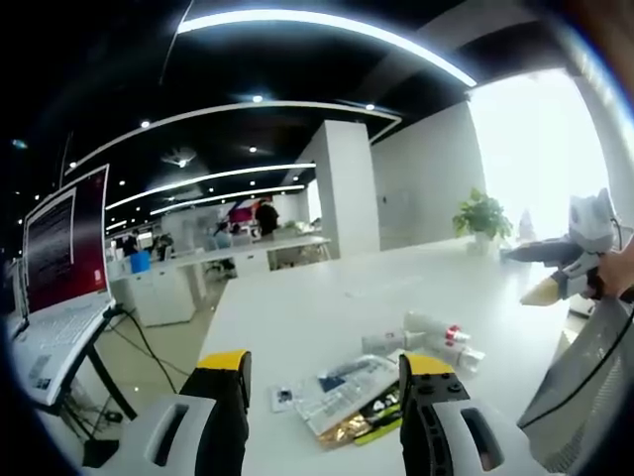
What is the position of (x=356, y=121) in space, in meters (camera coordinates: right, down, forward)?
(0.455, -2.147, 2.774)

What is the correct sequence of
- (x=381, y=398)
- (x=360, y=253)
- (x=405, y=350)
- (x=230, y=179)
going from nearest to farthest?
(x=381, y=398) < (x=405, y=350) < (x=360, y=253) < (x=230, y=179)

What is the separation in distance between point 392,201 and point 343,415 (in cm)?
354.5

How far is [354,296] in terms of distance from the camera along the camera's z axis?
2.156 feet

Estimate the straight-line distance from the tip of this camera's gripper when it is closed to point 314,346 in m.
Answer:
0.31

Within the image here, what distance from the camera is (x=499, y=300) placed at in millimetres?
427

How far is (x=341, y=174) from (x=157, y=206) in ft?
16.77

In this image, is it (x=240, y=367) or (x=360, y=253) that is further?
(x=360, y=253)

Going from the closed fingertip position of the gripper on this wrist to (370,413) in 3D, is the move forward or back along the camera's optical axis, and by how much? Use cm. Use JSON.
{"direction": "forward", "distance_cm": 9.3}

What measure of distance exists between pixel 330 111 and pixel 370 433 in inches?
133.13

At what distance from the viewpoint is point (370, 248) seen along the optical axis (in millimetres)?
3038

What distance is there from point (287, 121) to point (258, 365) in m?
3.54

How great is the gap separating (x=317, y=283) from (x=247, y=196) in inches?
201.80

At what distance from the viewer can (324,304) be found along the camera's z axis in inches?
24.28

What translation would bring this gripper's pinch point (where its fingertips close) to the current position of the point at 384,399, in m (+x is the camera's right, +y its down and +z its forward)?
(0.083, 0.146, 0.113)

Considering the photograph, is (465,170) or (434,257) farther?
(465,170)

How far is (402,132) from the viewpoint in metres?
2.79

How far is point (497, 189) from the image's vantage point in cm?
168.4

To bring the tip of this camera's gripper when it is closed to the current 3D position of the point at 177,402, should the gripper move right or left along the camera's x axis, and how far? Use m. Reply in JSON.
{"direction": "left", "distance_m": 0.052}

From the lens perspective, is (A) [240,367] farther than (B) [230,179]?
No

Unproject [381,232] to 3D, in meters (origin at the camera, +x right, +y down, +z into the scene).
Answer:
(1.018, -0.475, 3.798)

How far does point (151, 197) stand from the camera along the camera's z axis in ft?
12.77

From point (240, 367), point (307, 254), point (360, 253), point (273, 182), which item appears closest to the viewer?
point (240, 367)

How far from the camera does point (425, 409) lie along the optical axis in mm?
61

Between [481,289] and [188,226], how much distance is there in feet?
19.08

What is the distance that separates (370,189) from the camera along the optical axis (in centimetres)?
290.0

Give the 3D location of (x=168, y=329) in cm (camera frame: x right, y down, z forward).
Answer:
(-195.0, 88.1, 193.2)
